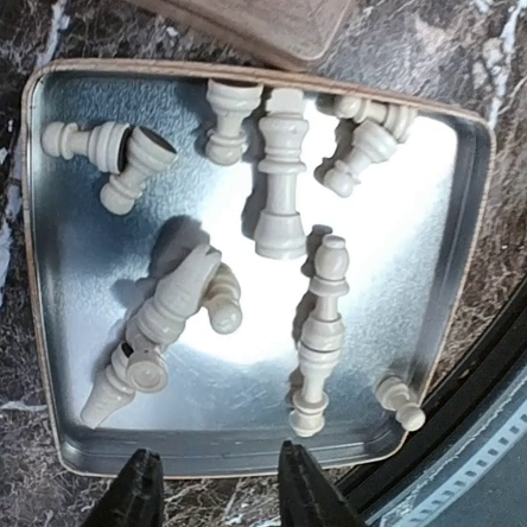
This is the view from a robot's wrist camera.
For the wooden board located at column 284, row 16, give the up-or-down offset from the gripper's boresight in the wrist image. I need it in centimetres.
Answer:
up: 10.5
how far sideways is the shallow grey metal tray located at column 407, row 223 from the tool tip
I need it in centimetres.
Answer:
right: 7.4
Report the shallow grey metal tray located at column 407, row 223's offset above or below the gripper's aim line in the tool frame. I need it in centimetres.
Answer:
up: 3.6
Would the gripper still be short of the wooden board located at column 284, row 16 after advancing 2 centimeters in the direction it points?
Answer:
yes
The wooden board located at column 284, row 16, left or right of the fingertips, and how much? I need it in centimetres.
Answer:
right: 1.7
